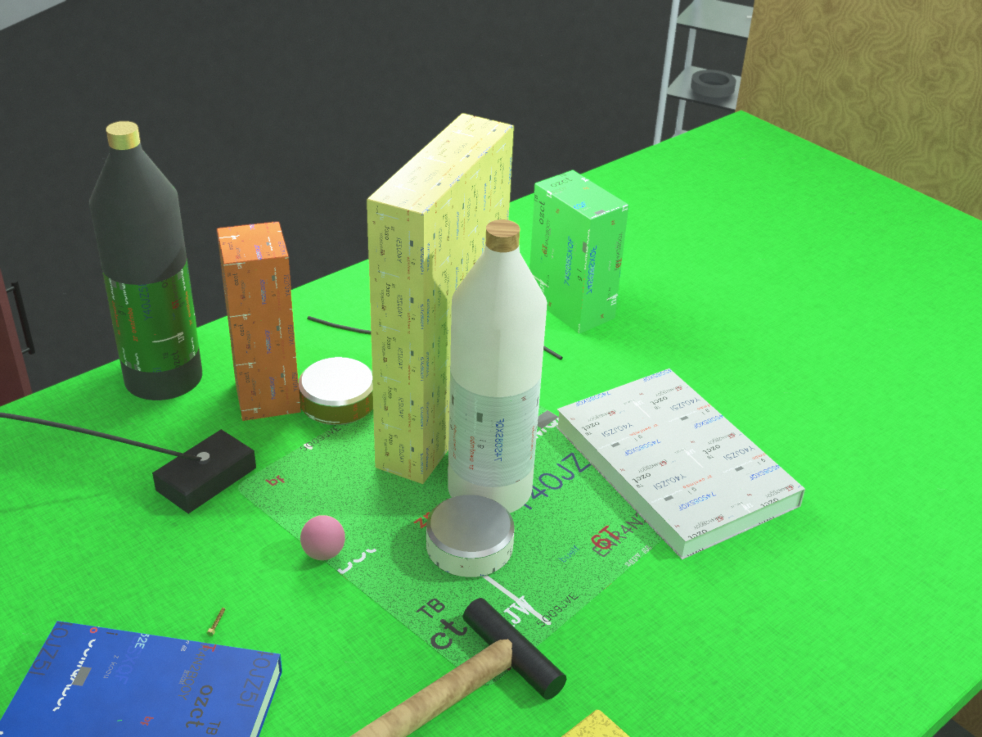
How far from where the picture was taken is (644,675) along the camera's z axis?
1.048 metres

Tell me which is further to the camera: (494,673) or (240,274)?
(240,274)

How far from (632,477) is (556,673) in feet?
0.872

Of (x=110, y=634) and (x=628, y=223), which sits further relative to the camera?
(x=628, y=223)

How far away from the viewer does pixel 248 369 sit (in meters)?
1.260

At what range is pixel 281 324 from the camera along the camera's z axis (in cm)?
123.7

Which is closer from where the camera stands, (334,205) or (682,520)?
(682,520)

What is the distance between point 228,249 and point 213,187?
246.1cm

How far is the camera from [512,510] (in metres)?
1.201

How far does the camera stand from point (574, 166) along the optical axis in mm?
3744

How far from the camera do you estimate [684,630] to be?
108.9 cm

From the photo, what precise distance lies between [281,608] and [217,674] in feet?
0.348

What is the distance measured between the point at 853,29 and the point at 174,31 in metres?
3.324

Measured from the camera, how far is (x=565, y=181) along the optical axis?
1.420 m

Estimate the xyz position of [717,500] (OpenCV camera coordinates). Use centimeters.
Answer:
(22.8, 13.3, 119.0)

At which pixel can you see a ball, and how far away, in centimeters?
(322, 537), 111.4 centimeters

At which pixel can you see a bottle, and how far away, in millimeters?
[496,373], 1085 millimeters

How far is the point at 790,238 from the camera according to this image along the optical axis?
1.651m

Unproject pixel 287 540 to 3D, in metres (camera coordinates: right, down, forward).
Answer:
(-0.200, 0.168, 1.161)
